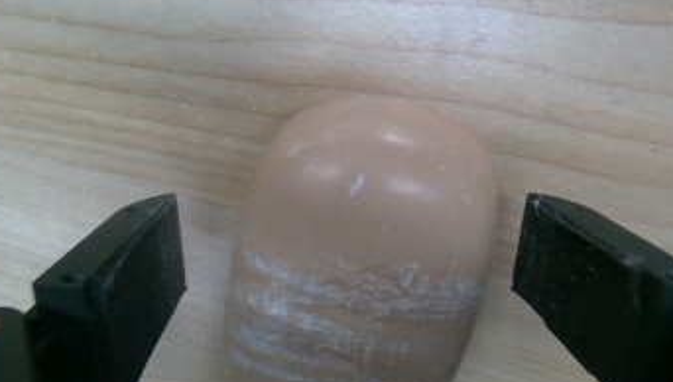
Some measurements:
- What depth does the camera see the pink soap bar at pixel (367, 264) at? Reply in plain English.
- The picture puts the pink soap bar at pixel (367, 264) at a depth of 3.0 in.
- Which is more close to camera, the point at (603, 223) or the point at (496, 331)? Reply in plain English.
- Comparing how far the point at (603, 223) and the point at (496, 331) are from the camera, the nearer is the point at (603, 223).
- What's the camera depth reading for the point at (160, 85)? Reply in plain English.
- Measured from the camera, the point at (160, 85) is 4.0 in away.
- How far is it from the point at (603, 223) over to the pink soap bar at pixel (367, 264)? Reply in plain English.
- The estimated distance from the pink soap bar at pixel (367, 264) to the point at (603, 223) is 1.7 in.
- Which is nearer to the camera, would you say: the point at (81, 162) or the point at (111, 325)? Reply in plain English.
- Of the point at (81, 162) and the point at (111, 325), the lower depth value goes to the point at (111, 325).
